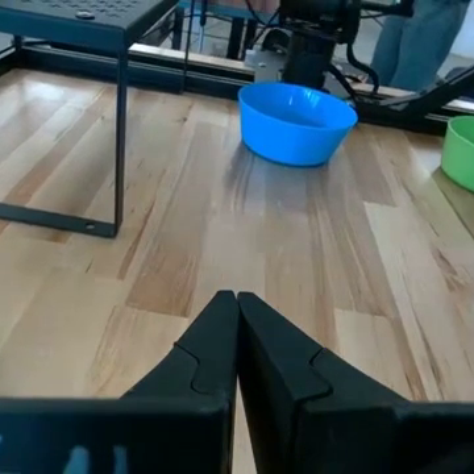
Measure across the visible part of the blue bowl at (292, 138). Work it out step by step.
Physical size ~ 10.1 cm
Opposite edges: (242, 112), (344, 138)
Size in the image = sqrt((344 - 242)**2 + (138 - 112)**2) = 105 px
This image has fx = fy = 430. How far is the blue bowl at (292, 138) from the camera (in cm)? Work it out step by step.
Distance from the camera = focal length * physical size / size in the image = 430 * 10.1 / 105 = 41.4 cm
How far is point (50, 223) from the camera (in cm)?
29.5
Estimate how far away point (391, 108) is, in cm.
53.7
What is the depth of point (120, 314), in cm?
24.2
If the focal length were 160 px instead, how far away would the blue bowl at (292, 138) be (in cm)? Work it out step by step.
Distance from the camera = focal length * physical size / size in the image = 160 * 10.1 / 105 = 15.4 cm
